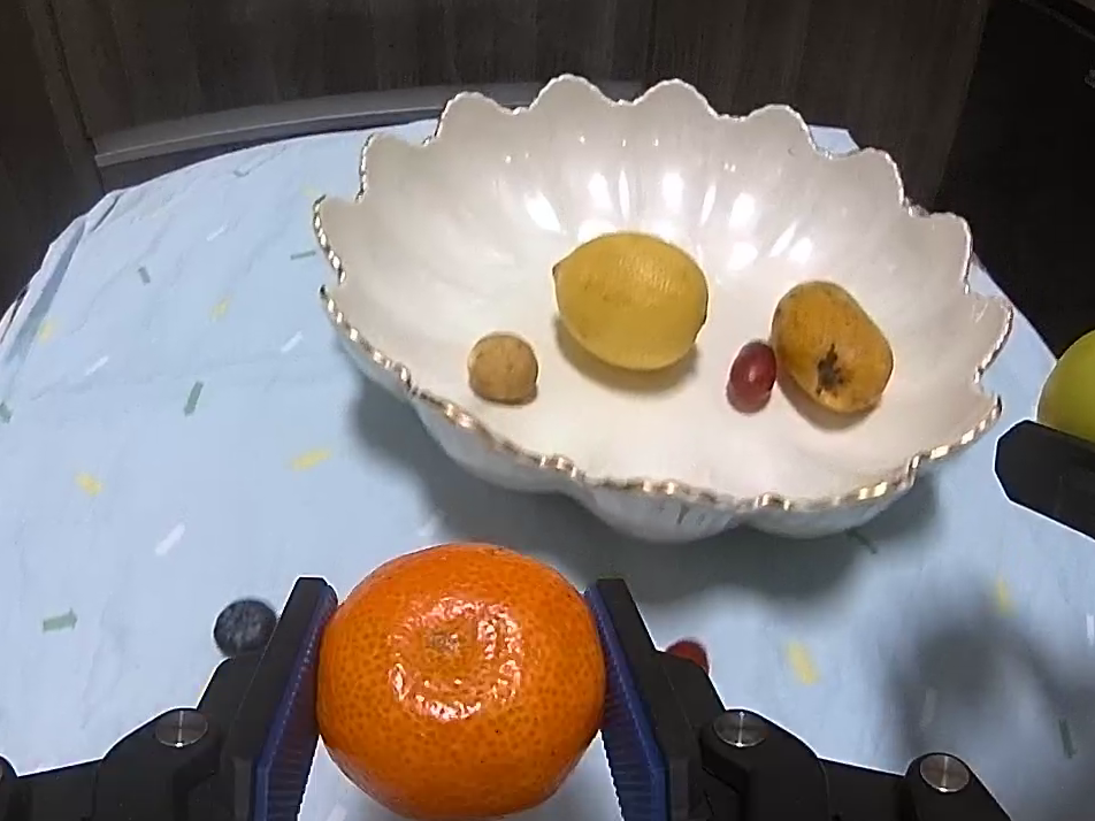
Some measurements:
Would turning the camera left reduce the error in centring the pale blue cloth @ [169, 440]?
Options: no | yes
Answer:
yes
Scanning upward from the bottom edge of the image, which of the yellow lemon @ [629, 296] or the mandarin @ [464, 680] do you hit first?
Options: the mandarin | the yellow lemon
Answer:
the mandarin
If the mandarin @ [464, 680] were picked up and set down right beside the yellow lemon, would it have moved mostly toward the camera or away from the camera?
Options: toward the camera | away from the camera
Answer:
away from the camera
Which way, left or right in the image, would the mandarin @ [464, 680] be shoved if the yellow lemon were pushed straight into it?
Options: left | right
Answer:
left
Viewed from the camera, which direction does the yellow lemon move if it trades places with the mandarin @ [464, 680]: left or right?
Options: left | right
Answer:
left
